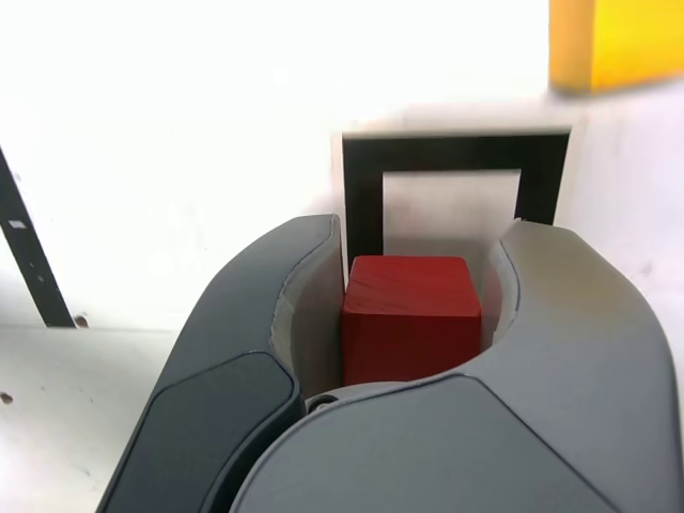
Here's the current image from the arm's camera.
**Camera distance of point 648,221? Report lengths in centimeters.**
18.9 cm

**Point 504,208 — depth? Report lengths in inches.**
7.6 in

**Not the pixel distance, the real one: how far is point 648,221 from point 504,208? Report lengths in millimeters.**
65 mm

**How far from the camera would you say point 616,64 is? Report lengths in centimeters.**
12.9 cm

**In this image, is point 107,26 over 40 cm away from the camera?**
no

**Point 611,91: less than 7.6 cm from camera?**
no

